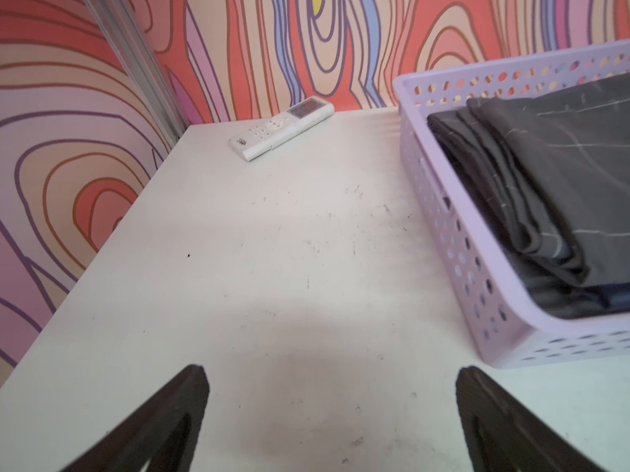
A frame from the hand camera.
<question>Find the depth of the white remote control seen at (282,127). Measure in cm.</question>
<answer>about 37.3 centimeters</answer>
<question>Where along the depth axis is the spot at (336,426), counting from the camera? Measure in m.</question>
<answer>about 0.163 meters</answer>
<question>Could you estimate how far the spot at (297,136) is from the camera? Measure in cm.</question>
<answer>about 38.4 centimeters</answer>
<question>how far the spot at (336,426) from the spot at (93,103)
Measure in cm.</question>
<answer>about 43.7 centimeters</answer>
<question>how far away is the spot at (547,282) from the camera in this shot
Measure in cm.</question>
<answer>about 16.7 centimeters</answer>
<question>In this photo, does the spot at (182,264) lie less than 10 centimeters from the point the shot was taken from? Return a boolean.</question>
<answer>false</answer>
